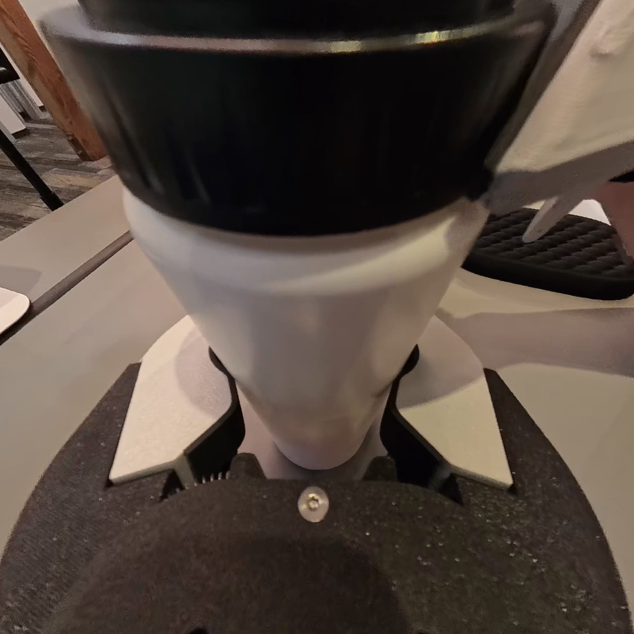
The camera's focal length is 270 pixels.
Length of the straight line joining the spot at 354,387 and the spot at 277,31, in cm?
6.9 centimetres.
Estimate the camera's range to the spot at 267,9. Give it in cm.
2.7 centimetres.
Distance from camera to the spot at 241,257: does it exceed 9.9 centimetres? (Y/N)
N.
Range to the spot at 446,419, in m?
0.070 metres.
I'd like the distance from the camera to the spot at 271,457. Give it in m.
0.186 metres.
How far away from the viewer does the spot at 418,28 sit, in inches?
1.1 inches.
